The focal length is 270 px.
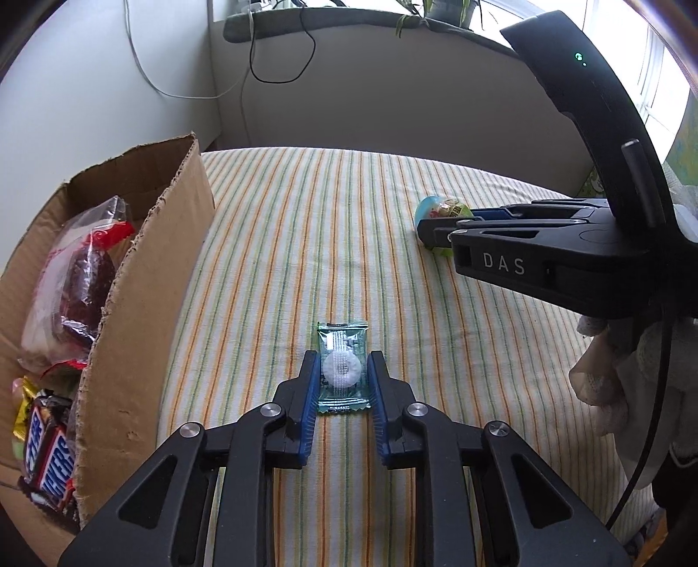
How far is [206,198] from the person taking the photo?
159 millimetres

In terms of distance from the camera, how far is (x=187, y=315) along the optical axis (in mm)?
135

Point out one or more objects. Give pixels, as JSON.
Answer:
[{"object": "clear bag", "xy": [77, 269]}]

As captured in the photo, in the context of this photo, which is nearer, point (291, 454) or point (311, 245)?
point (291, 454)

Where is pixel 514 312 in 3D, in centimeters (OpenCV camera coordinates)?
(11.2, 1.5, 15.1)

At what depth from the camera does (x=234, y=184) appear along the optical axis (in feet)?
0.682

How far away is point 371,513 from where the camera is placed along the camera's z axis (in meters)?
0.085

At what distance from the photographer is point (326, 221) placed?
18.4 centimetres

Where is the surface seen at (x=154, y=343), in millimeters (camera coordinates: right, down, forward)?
(-88, 25, 100)

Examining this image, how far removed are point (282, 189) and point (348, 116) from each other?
0.467m

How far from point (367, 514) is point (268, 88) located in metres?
0.699

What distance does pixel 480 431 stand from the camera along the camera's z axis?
0.223 ft

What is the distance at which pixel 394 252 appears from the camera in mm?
171

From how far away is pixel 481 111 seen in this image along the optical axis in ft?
1.581

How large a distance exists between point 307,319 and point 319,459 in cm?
7.1

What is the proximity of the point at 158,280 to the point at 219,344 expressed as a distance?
46mm

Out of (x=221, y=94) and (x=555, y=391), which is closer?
(x=555, y=391)

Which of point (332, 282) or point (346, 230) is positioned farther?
point (346, 230)
